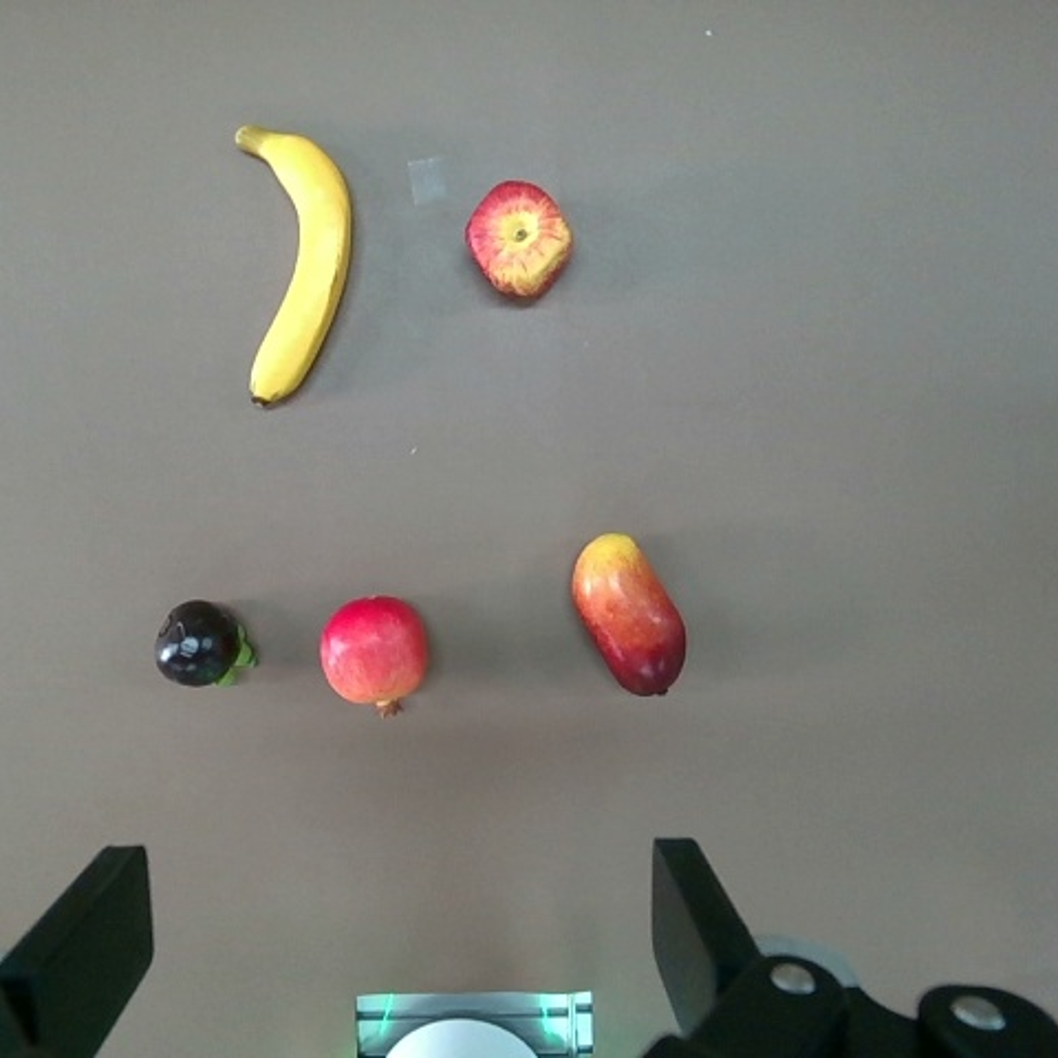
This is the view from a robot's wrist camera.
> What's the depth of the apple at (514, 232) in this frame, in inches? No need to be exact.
22in
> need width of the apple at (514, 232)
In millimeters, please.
69mm
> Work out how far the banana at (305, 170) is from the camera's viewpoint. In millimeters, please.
578mm
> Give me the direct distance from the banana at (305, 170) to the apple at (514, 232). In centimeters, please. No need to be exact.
15cm
